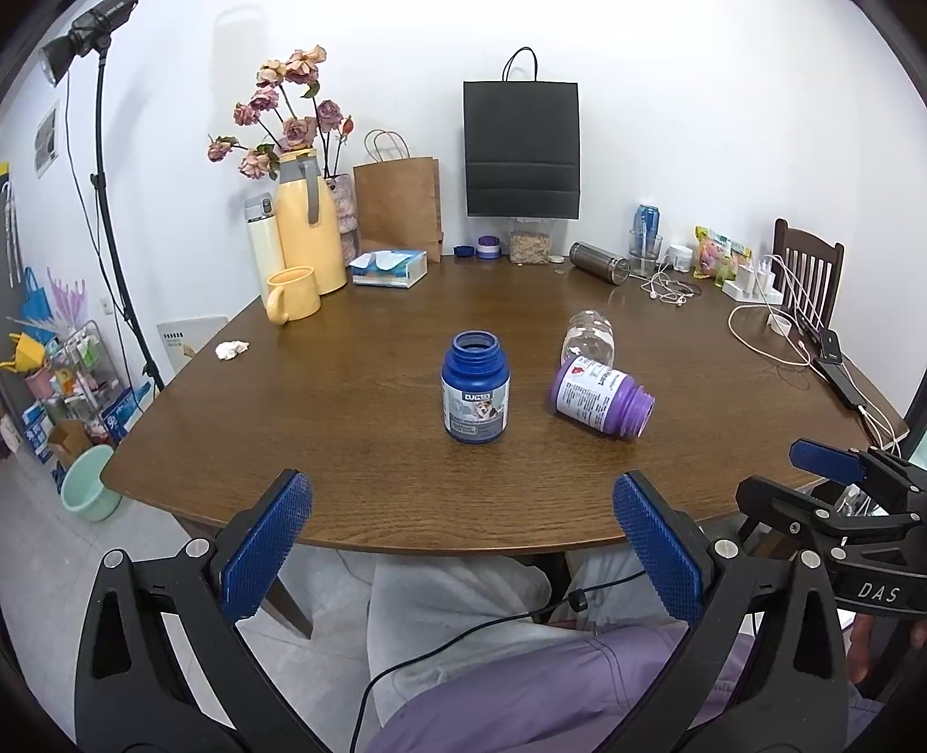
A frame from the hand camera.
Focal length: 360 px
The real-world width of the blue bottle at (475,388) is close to 6.0cm.
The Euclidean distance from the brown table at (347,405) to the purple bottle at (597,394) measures 27.1cm.
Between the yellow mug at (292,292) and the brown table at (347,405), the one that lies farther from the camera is the yellow mug.
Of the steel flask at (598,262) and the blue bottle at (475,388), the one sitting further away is the steel flask.
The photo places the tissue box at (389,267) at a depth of 66.0cm.
